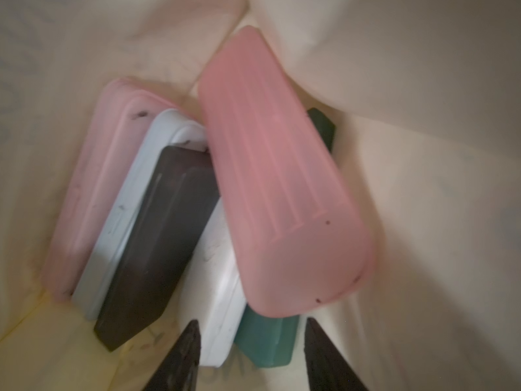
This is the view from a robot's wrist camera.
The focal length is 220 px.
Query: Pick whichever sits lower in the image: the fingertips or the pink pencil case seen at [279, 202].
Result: the fingertips
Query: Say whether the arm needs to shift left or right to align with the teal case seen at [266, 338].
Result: right
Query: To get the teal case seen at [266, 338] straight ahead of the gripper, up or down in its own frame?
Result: down
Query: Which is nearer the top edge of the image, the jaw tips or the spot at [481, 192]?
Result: the spot at [481, 192]
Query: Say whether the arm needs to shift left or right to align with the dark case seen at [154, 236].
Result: left
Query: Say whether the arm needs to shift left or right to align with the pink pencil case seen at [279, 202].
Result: right
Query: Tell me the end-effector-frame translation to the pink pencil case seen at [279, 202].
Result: right 19 mm / up 30 mm / forward 52 mm
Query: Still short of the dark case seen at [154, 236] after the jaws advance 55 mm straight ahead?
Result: yep
